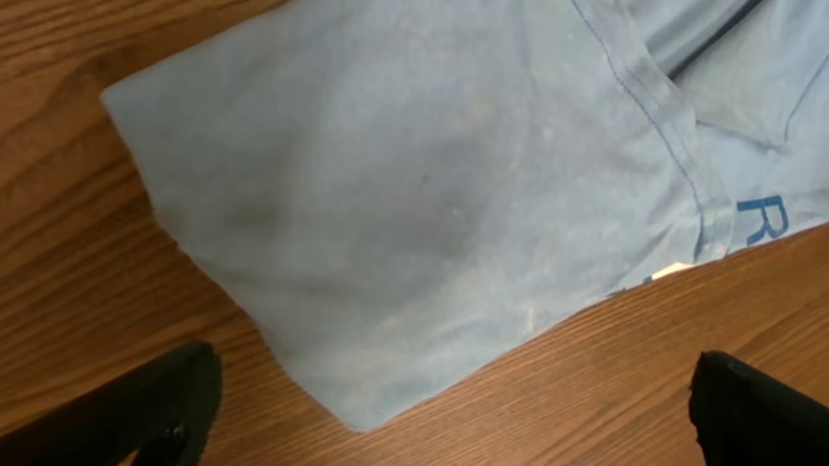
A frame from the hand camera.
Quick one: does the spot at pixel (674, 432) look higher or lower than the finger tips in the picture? Lower.
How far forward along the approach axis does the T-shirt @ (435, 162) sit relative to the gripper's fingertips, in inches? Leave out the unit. 6.0
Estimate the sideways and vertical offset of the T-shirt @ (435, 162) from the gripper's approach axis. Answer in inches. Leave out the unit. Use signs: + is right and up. [-0.4, -0.8]
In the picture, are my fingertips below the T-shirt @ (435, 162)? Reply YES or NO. YES.
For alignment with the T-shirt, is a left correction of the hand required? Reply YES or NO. YES.
